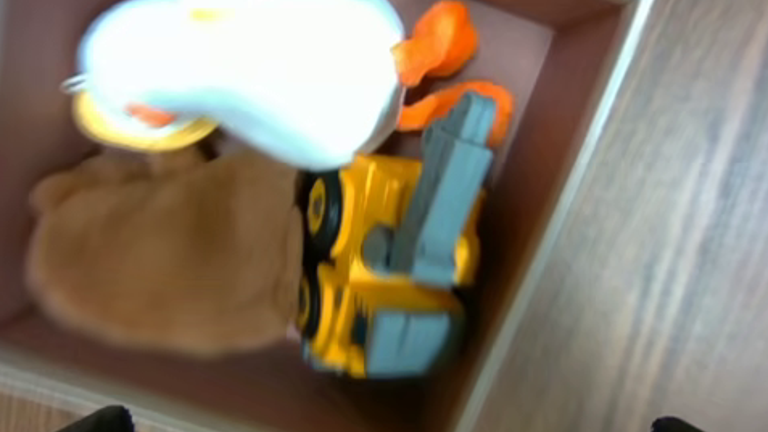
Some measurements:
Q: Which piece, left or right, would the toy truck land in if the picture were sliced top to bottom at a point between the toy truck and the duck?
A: Right
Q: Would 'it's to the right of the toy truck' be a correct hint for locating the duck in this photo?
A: No
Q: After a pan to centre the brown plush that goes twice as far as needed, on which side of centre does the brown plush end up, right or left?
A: Right
